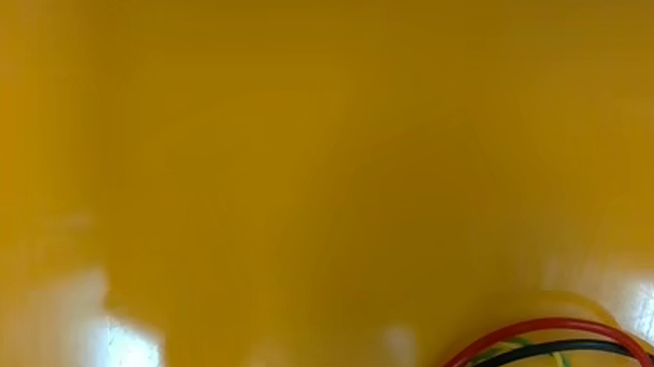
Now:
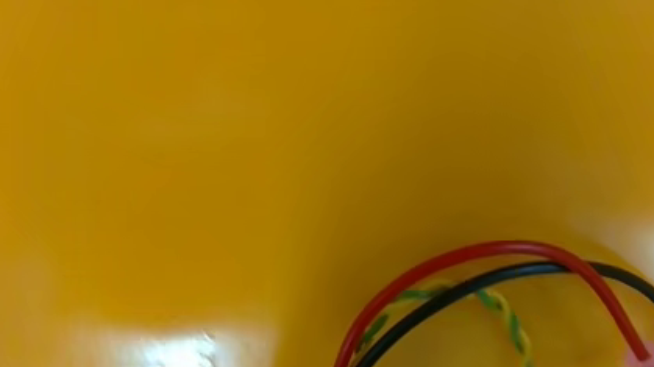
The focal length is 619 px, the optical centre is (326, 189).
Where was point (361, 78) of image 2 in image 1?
[418, 168]
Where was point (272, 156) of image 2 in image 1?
[341, 226]
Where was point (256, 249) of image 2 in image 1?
[319, 300]
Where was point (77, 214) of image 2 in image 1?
[173, 265]
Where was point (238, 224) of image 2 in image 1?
[306, 279]
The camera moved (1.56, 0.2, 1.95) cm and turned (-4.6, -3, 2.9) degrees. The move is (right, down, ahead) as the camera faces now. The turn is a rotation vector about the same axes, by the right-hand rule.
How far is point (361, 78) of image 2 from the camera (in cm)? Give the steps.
Match in image 1: (418, 168)
Lens distortion: small
Corrected for the turn = (418, 168) rotated by (4.6, 3, -2.9) degrees = (450, 112)
Parallax in x = 450 - 361 = 89 px
Pixels from centre = 450 - 326 = 124 px
Depth = (focal length * move right - pixels from centre * move ahead) / parallax = (619 * 1.56 - 124 * 1.95) / 89 = (965.64 - 241.8) / 89 = 723.84 / 89 = 8.1 cm
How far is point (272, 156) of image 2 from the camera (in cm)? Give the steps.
Match in image 1: (341, 226)
Lens distortion: small
Corrected for the turn = (341, 226) rotated by (4.6, 3, -2.9) degrees = (374, 175)
Parallax in x = 374 - 272 = 102 px
Pixels from centre = 374 - 326 = 48 px
Depth = (focal length * move right - pixels from centre * move ahead) / parallax = (619 * 1.56 - 48 * 1.95) / 102 = (965.64 - 93.6) / 102 = 872.04 / 102 = 8.5 cm
